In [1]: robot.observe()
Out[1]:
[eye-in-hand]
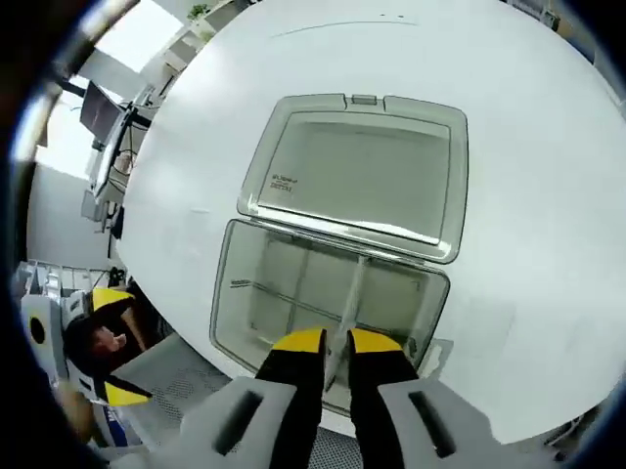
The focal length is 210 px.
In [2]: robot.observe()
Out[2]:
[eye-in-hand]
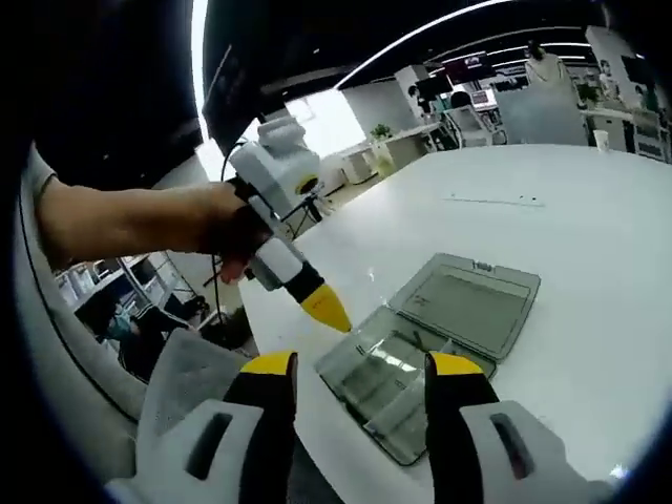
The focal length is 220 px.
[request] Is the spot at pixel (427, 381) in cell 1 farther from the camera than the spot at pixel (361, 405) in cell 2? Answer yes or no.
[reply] No.
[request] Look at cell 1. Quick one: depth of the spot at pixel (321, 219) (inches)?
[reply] 5.8
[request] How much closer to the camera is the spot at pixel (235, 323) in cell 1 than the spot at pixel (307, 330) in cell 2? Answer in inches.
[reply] 7.7
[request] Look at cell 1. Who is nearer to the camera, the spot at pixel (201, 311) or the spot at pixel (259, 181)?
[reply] spot at pixel (259, 181)
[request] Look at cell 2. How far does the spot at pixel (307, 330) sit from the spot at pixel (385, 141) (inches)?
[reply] 155.2
